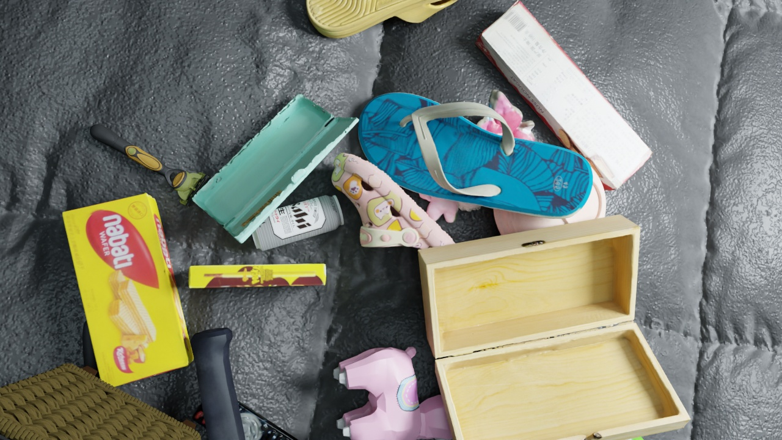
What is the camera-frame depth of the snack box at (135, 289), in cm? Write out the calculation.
Opposite edges: (107, 201), (149, 377)
Actual size across the line of sight ≈ 20.3 cm
Size in pixels = sqrt((149 - 107)^2 + (377 - 201)^2) = 181 px
Focal length ≈ 560 px
Depth = focal length * actual size / size in pixels = 560 * 20.3 / 181 = 62.8 cm
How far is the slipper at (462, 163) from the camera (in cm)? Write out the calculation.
Opposite edges: (357, 126), (592, 188)
Actual size across the line of sight ≈ 28.5 cm
Size in pixels = sqrt((592 - 357)^2 + (188 - 126)^2) = 243 px
Depth = focal length * actual size / size in pixels = 560 * 28.5 / 243 = 65.7 cm
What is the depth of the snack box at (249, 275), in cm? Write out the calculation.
Opposite edges: (188, 277), (326, 273)
Actual size across the line of sight ≈ 15.9 cm
Size in pixels = sqrt((326 - 188)^2 + (277 - 273)^2) = 138 px
Depth = focal length * actual size / size in pixels = 560 * 15.9 / 138 = 64.5 cm
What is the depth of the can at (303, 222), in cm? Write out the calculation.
Opposite edges: (252, 235), (341, 209)
Actual size across the line of sight ≈ 11.1 cm
Size in pixels = sqrt((341 - 252)^2 + (235 - 209)^2) = 93 px
Depth = focal length * actual size / size in pixels = 560 * 11.1 / 93 = 66.8 cm
